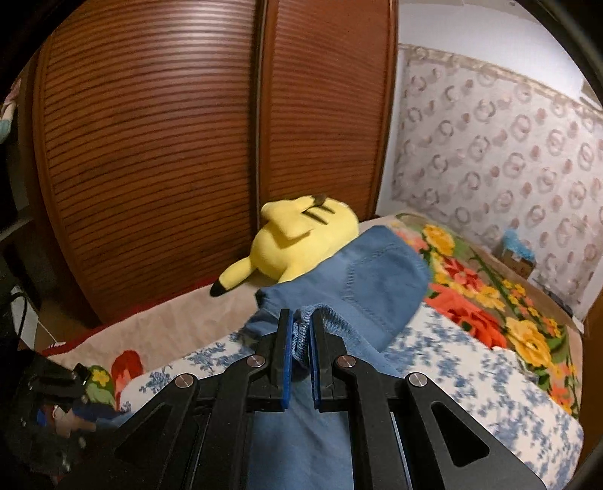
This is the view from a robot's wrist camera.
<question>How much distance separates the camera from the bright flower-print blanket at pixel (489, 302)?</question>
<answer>0.732 m</answer>
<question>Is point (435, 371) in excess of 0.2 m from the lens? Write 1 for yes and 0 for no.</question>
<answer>1</answer>
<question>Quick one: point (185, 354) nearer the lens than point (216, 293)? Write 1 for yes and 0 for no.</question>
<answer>1</answer>
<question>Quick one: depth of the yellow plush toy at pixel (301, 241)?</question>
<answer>0.641 m</answer>
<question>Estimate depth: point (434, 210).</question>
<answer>1.733 m</answer>
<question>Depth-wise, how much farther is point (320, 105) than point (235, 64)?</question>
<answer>0.229 m</answer>
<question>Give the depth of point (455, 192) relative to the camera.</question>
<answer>1.523 m</answer>
